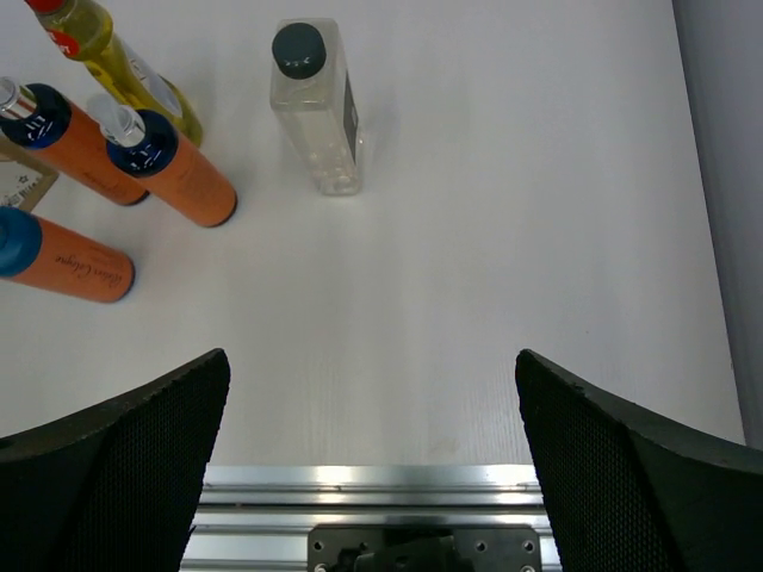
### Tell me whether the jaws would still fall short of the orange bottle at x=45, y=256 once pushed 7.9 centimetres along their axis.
yes

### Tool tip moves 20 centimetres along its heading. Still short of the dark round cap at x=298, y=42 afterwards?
yes

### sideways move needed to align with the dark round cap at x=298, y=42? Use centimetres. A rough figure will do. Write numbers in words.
left by five centimetres

